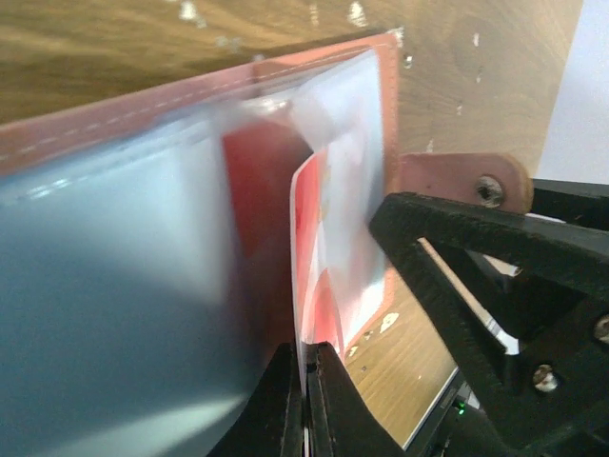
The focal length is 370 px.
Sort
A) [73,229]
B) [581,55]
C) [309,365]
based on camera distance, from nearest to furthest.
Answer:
[73,229] → [309,365] → [581,55]

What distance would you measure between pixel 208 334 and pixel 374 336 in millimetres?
108

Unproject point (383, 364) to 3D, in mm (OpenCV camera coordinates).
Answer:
(41, 67, 190)

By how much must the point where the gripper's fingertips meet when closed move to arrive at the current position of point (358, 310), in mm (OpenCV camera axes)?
(20, -4, 47)

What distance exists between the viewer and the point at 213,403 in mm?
88

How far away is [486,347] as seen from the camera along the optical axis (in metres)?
0.109

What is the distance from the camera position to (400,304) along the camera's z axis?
18.5cm

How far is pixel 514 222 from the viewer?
0.096 meters

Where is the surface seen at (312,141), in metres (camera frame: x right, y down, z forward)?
(0.002, -0.023, 0.094)

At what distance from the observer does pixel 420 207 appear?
0.349 ft

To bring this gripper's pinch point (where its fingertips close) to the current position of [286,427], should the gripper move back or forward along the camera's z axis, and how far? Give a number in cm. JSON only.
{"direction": "back", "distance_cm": 3.2}

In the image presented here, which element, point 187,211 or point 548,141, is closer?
point 187,211

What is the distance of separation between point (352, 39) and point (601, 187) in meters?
0.101

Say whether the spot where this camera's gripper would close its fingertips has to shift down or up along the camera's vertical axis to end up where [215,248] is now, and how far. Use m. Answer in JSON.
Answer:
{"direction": "up", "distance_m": 0.031}

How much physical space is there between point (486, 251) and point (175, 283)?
3.04 inches

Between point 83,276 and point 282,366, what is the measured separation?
0.042 metres

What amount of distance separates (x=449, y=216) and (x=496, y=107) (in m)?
0.170

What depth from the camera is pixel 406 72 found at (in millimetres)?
128

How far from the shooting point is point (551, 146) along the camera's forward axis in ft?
1.584

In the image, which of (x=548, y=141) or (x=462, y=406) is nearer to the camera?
(x=462, y=406)

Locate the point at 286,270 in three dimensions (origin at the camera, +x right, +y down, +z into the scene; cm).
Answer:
(-0.4, 1.0, 9.6)

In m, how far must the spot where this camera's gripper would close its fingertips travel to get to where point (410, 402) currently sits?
0.199

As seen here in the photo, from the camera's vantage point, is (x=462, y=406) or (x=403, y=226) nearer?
(x=403, y=226)

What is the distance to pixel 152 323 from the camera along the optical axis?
0.068m

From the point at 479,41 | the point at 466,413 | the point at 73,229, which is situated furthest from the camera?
the point at 466,413

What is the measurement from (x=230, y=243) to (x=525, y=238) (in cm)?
7.1

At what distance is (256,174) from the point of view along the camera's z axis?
80mm
